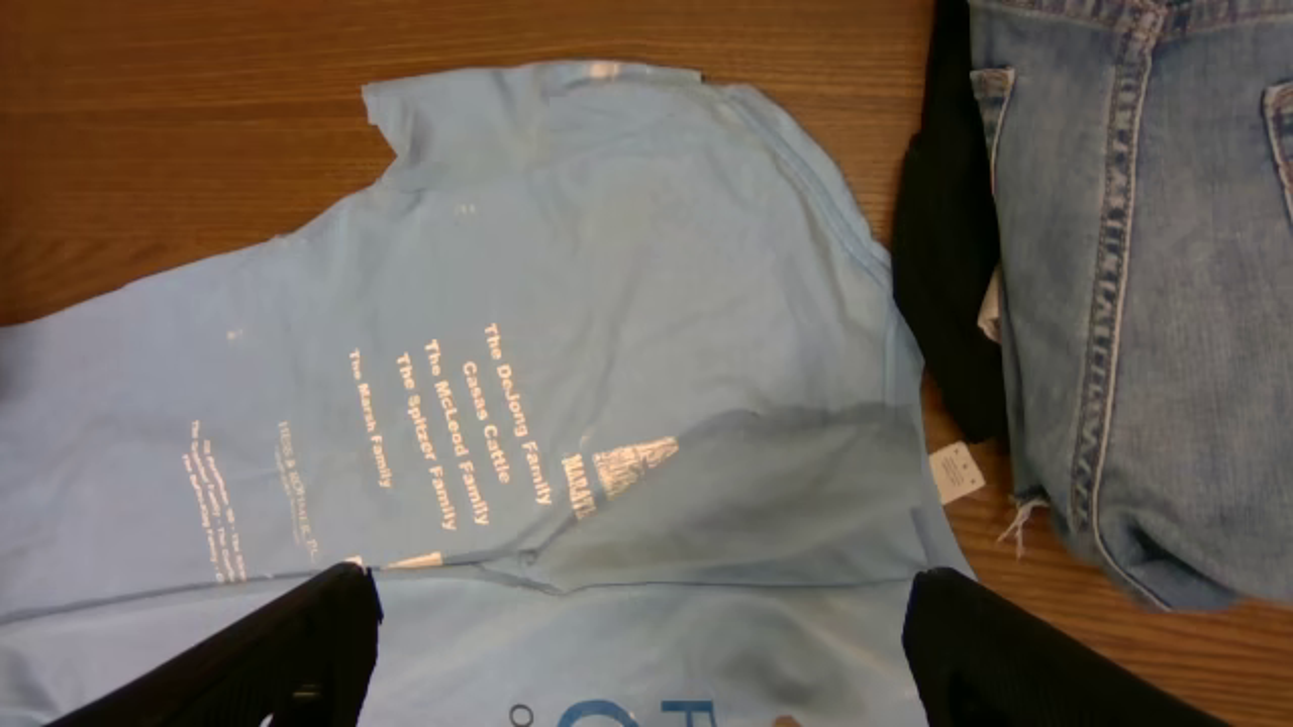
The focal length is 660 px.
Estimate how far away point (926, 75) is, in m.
0.349
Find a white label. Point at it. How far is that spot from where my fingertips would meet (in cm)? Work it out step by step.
Where the fingertips would meet: at (639, 601), depth ≈ 9.5 cm
White label: at (958, 477), depth ≈ 34.4 cm
Ahead = object depth − fingertip depth = 34.4 − 9.5 = 24.9 cm
Right of the fingertips ≈ 16.8 cm
Down from the fingertips ≈ 2.7 cm
Straight-line distance = √(ahead² + right² + down²) = √(24.9² + 16.8² + 2.7²) = 30.2 cm
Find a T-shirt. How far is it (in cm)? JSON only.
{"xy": [536, 390], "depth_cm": 38.6}
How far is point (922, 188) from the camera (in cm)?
31.0
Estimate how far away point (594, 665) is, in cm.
37.6
